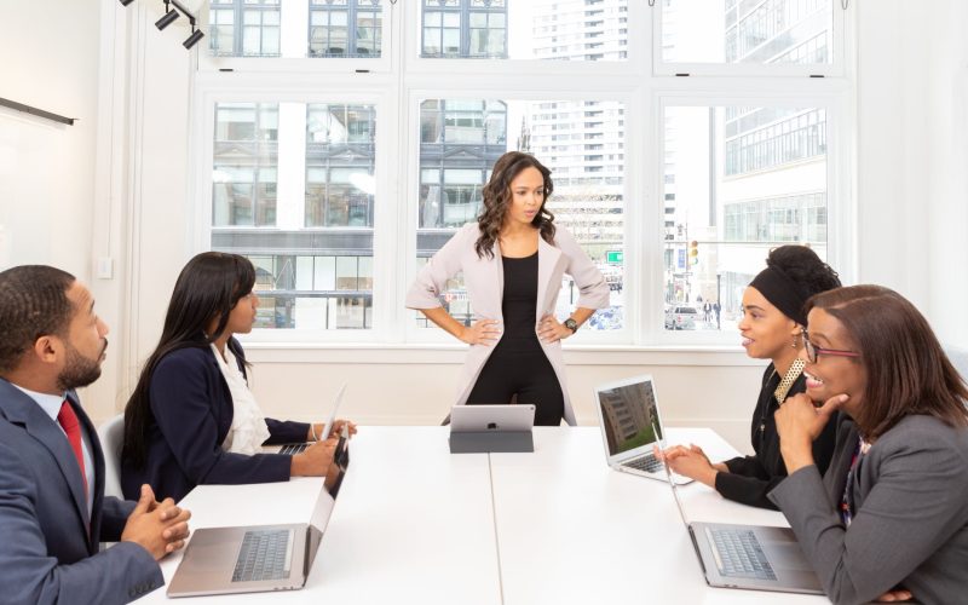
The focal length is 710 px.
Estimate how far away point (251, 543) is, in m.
1.317
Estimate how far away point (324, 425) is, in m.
2.250
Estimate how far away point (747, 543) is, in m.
1.348
